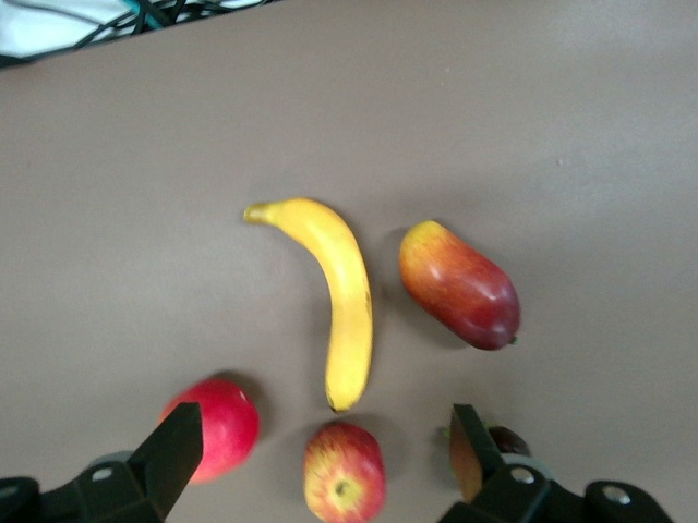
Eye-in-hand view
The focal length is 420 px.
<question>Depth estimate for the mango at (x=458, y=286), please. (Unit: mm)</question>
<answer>322 millimeters</answer>
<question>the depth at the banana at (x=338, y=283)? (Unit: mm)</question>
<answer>336 millimeters</answer>
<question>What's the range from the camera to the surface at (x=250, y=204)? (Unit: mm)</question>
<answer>370 millimeters</answer>
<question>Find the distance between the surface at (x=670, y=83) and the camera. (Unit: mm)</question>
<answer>369 millimeters</answer>
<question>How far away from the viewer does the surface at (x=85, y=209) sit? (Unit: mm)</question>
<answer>368 millimeters</answer>
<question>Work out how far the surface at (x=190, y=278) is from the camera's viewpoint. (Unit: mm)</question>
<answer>373 millimeters</answer>
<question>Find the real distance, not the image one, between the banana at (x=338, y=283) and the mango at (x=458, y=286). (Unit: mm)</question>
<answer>93 millimeters</answer>
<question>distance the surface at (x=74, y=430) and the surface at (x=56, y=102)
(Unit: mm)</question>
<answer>291 millimeters</answer>
